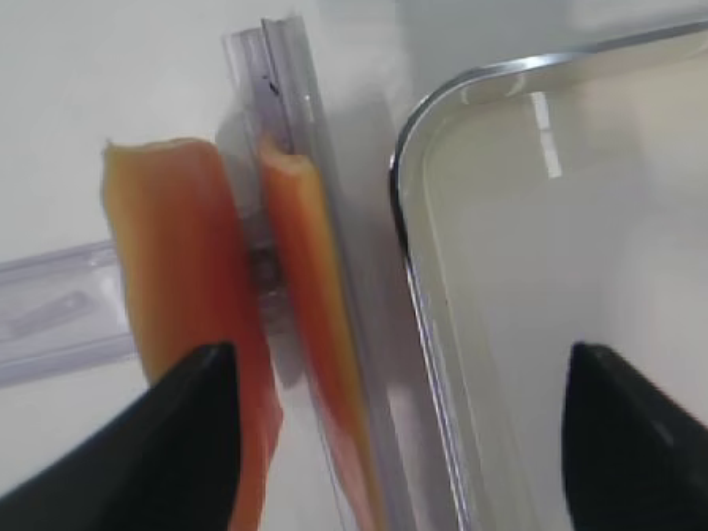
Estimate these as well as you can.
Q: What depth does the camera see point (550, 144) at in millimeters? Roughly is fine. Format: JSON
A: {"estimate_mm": 220}
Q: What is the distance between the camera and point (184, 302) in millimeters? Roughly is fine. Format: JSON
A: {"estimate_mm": 144}
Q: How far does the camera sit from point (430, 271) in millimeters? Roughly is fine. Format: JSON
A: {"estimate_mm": 223}
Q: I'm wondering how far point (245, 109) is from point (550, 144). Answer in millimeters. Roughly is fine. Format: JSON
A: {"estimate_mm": 88}
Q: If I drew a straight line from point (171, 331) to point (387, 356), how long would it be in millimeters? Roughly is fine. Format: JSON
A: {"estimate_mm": 106}
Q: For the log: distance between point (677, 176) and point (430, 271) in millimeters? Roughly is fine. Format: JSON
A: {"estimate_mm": 78}
